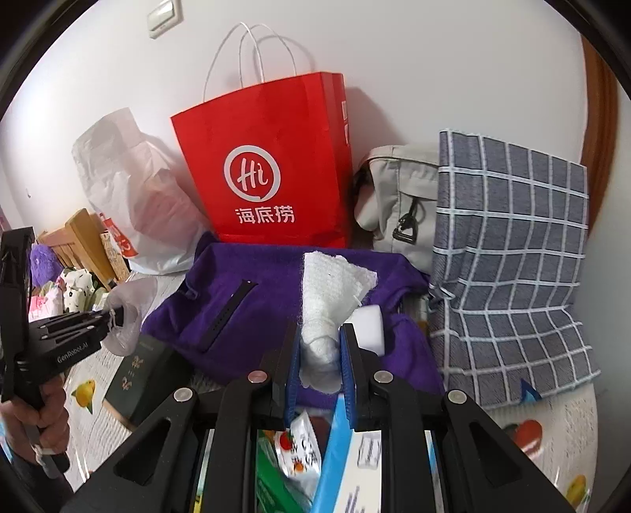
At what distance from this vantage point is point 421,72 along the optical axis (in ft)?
0.827

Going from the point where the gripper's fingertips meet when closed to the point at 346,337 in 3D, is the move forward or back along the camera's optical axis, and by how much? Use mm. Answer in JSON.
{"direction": "back", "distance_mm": 28}

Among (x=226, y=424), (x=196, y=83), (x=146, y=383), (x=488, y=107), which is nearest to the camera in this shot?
(x=226, y=424)

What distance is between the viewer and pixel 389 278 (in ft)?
0.988

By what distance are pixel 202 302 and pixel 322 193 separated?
0.800ft

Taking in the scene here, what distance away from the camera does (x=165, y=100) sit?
1.085ft

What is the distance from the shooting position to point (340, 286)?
136 mm

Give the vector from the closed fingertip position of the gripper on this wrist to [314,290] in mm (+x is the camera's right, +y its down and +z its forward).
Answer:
(-4, -25, 4)

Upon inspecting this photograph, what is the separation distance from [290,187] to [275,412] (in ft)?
0.932

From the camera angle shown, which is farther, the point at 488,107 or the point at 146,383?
the point at 488,107

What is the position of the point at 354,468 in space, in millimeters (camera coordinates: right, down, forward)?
(26, 149, 135)

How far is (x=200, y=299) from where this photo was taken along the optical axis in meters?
0.347

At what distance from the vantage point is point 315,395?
0.207 meters

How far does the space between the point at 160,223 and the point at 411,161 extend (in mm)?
390

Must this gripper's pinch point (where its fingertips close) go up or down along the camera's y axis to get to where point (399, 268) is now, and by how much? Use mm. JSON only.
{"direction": "up", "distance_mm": 37}

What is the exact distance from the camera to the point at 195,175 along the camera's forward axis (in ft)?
1.049

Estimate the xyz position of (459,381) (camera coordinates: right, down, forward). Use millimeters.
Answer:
(138, 112, 194)

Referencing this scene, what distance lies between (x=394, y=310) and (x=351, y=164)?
0.226 m

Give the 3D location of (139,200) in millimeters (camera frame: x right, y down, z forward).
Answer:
(-286, -107, 295)

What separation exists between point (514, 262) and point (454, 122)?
0.236 metres

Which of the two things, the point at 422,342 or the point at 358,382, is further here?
the point at 422,342

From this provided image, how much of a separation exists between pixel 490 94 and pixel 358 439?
479 mm

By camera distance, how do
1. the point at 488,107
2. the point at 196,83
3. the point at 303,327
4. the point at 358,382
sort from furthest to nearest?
the point at 196,83, the point at 488,107, the point at 303,327, the point at 358,382

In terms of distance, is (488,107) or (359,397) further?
(488,107)

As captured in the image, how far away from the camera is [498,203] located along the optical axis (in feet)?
0.663

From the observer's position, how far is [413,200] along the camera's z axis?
28.6 cm

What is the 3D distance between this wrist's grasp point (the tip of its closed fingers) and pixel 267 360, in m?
0.047
